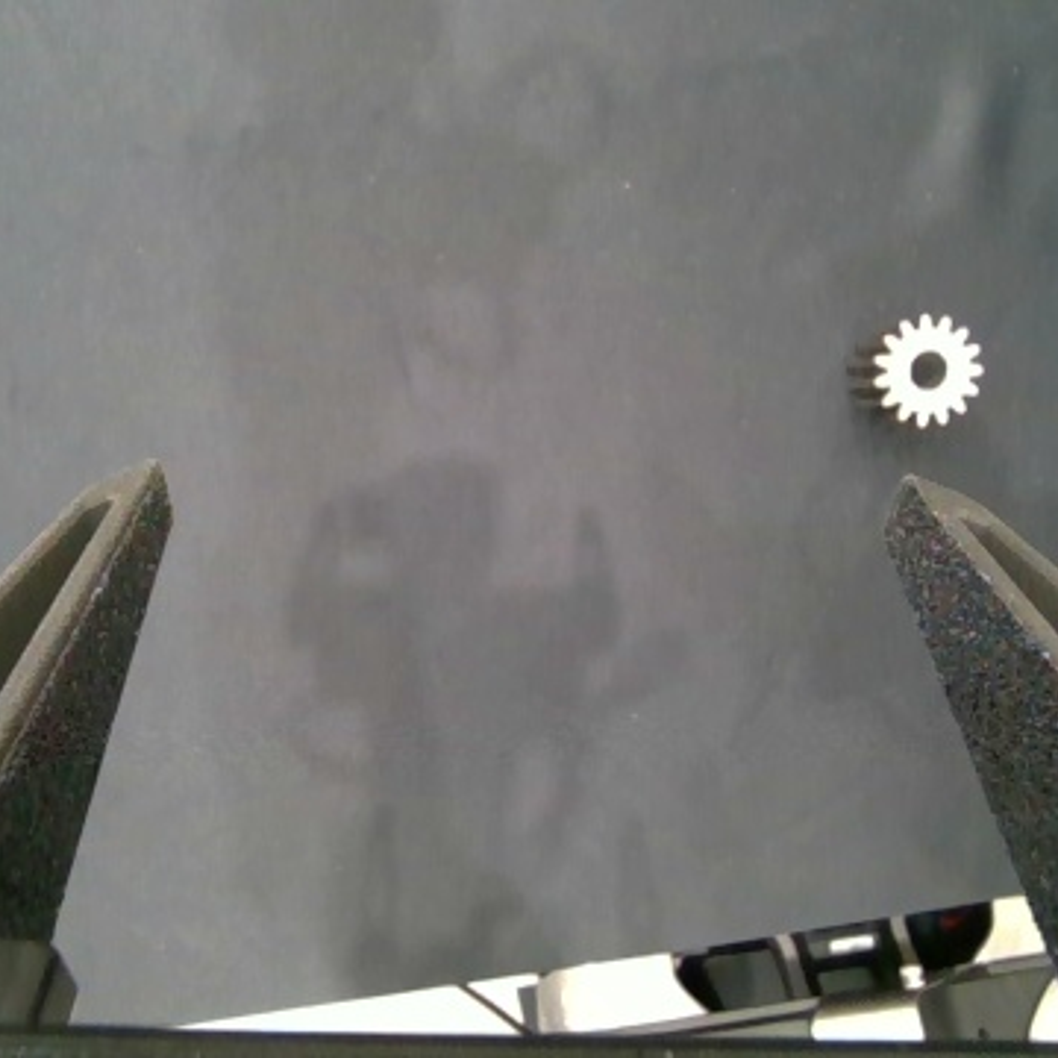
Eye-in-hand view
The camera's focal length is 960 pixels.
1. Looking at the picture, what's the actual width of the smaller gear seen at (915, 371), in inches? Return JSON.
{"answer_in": 1.7}
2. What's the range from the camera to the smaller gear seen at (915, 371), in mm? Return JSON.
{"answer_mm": 374}
